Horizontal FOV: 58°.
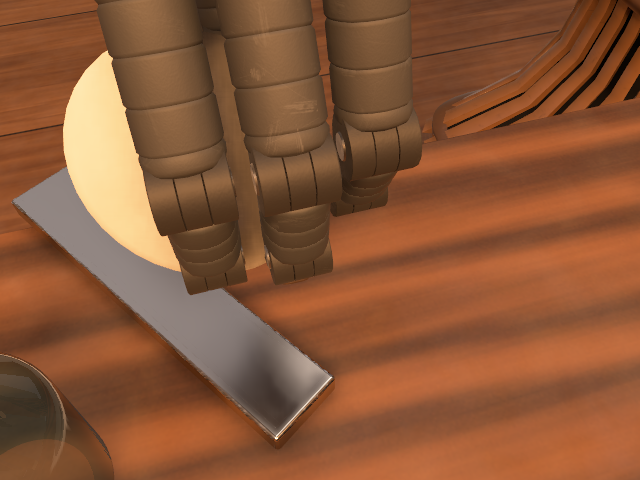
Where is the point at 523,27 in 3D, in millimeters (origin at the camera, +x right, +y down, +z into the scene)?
(600, -627, 1716)

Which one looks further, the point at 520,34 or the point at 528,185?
the point at 520,34

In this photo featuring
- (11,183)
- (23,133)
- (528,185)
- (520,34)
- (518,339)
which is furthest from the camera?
(520,34)

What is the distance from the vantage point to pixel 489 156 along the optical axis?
1.126 feet

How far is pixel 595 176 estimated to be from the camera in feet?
1.086

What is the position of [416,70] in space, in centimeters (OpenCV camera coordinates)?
(26.5, -46.5, 159.6)

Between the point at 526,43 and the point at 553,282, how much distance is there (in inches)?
61.81

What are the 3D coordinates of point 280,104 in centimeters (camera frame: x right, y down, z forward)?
(-0.8, -2.7, 11.7)

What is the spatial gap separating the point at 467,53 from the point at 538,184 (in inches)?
56.40

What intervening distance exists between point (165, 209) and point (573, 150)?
0.292 metres

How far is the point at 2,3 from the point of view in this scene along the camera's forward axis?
1.871 metres

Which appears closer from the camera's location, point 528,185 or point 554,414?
point 554,414

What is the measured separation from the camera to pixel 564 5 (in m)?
1.786

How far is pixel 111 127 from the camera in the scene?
0.166 m

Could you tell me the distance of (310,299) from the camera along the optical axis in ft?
0.930

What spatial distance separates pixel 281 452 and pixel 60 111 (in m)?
1.504

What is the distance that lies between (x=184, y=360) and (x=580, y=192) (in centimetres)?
23.0

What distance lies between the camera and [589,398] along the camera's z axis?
24.9 centimetres

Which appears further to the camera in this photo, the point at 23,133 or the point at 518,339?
the point at 23,133

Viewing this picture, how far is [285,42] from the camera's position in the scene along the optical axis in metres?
0.114

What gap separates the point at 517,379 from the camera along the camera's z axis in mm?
255

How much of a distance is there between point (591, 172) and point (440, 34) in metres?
1.494

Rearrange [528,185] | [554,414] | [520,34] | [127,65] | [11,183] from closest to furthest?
1. [127,65]
2. [554,414]
3. [528,185]
4. [11,183]
5. [520,34]
